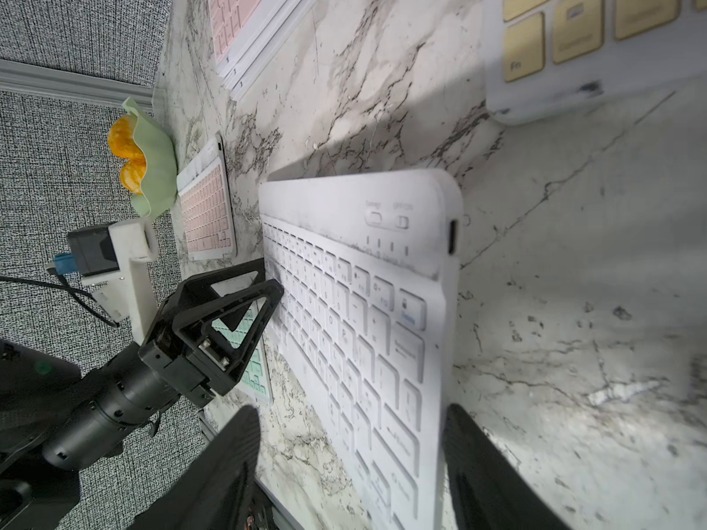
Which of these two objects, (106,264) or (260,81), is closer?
(106,264)

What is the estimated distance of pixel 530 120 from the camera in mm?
117

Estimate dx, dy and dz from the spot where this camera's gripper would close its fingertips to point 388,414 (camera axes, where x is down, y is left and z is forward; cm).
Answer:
(0.4, -1.3, 1.6)

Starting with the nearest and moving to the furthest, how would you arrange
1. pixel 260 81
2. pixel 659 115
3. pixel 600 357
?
pixel 659 115 → pixel 600 357 → pixel 260 81

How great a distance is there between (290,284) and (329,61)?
14.8 cm

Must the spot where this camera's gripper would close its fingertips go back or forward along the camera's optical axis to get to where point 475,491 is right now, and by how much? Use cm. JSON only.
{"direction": "back", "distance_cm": 2.1}

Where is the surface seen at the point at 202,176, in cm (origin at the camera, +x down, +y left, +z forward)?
(-12.6, 22.8, 44.3)

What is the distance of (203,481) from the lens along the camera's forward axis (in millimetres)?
65

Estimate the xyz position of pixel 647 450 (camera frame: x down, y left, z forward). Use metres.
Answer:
(0.060, -0.101, 0.105)

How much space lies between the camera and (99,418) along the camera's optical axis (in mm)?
213

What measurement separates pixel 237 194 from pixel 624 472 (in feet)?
1.247

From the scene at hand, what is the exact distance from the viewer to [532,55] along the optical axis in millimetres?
113

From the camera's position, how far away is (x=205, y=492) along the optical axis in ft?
0.210

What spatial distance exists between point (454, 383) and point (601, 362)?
0.068 m

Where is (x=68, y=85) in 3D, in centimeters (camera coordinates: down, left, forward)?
(-36.9, 62.9, 63.6)

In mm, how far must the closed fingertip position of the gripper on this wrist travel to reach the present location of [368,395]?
29

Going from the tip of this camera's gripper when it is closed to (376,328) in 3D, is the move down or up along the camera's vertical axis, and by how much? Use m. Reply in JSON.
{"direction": "up", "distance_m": 0.026}

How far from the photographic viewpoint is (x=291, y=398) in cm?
32.2

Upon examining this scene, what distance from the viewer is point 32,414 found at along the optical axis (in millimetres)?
185

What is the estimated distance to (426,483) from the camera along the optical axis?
0.097 m

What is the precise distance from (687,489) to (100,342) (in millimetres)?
866

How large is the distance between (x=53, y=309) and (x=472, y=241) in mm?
824

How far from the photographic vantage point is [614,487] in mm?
113

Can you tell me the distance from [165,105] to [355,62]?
580mm

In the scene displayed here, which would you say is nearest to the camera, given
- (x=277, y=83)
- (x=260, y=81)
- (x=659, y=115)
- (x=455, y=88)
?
(x=659, y=115)

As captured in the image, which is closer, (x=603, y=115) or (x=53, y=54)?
(x=603, y=115)

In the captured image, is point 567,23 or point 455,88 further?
point 455,88
